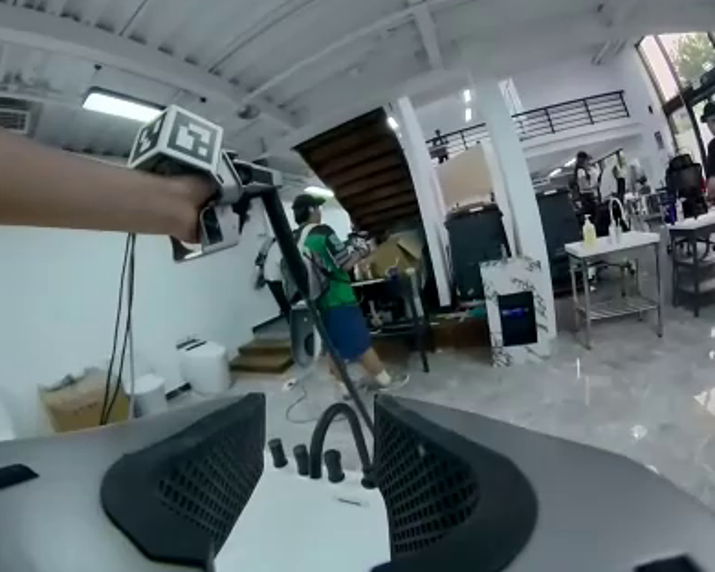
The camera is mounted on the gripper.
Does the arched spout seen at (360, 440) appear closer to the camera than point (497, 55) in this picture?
yes
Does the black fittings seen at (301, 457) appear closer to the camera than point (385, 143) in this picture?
yes
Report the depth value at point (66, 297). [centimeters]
178.5 centimeters
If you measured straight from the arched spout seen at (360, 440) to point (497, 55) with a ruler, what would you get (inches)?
126.0 inches
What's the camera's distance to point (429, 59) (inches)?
82.7 inches
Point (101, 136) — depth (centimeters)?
186.1 centimeters
